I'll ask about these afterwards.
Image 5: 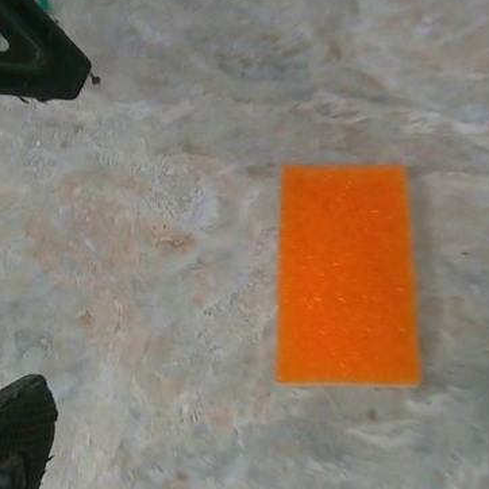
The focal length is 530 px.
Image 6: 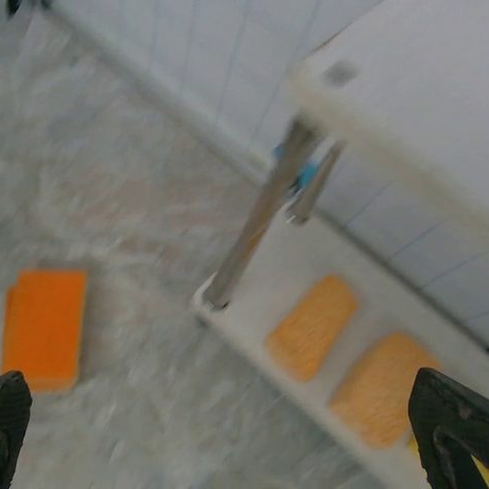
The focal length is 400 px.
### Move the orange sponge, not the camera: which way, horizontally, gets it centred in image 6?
right

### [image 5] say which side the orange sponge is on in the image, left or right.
right

